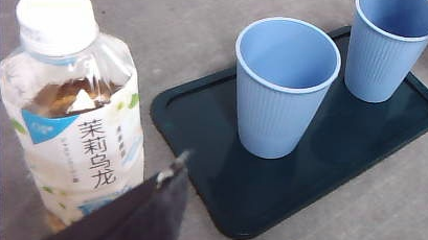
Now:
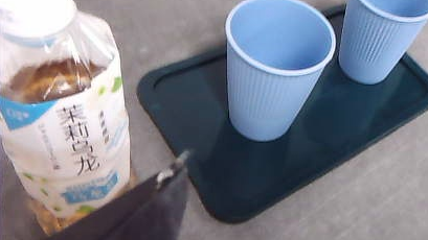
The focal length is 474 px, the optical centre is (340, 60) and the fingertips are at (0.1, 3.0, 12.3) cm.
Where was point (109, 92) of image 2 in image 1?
[127, 108]
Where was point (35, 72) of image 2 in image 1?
[58, 89]
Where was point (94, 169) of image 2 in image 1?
[110, 183]
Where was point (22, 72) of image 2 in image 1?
[47, 89]
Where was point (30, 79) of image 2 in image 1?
[54, 96]
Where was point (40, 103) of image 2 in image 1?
[64, 117]
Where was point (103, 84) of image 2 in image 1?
[121, 99]
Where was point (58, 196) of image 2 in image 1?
[74, 209]
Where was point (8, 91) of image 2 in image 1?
[34, 106]
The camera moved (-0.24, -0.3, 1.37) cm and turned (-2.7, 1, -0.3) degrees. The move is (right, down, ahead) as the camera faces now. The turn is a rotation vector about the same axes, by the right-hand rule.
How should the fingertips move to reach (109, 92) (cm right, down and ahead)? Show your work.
Same point in image 1: (127, 108)
Lens distortion: small
With the camera's turn undone = (127, 108) rotated by (2.7, -1, 0.3) degrees = (118, 85)
Disparity in x = 118 − 109 = 9 px, too small to triangulate
Depth ≈ 23.8 cm
Right of the camera = (x − centre x) × depth ÷ focal length = (109 − 340) × 23.8 ÷ 474 = -11.6 cm
Down from the camera = (y − centre y) × depth ÷ focal length = (92 − 60) × 23.8 ÷ 474 = 1.6 cm
From the fingertips = (right, down, depth) − fingertips = (-11.6, 1.6, 23.8) − (0.1, 3.0, 12.3) = (-11.7, -1.4, 11.5) cm
Between the fingers? no
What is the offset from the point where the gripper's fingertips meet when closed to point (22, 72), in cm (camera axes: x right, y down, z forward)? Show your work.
Same point in image 1: (47, 89)
Lens distortion: small
With the camera's turn undone = (47, 89) rotated by (2.7, -1, 0.3) degrees = (36, 65)
Disparity in x = 36 − 22 = 14 px
Pixels from centre = 36 − 340 = -304 px
Depth = (focal length × move right − pixels from centre × move ahead) ÷ disparity = (474 × (-0.24) − (-304) × 1.37) ÷ 14 = (-113.76 − (-416.48)) ÷ 14 = 302.72 ÷ 14 = 21.6 cm
Right of the camera = (x − centre x) × depth ÷ focal length = (22 − 340) × 21.6 ÷ 474 = -14.5 cm
Down from the camera = (y − centre y) × depth ÷ focal length = (72 − 60) × 21.6 ÷ 474 = 0.5 cm
From the fingertips = (right, down, depth) − fingertips = (-14.5, 0.5, 21.6) − (0.1, 3.0, 12.3) = (-14.6, -2.5, 9.3) cm
Between the fingers? no
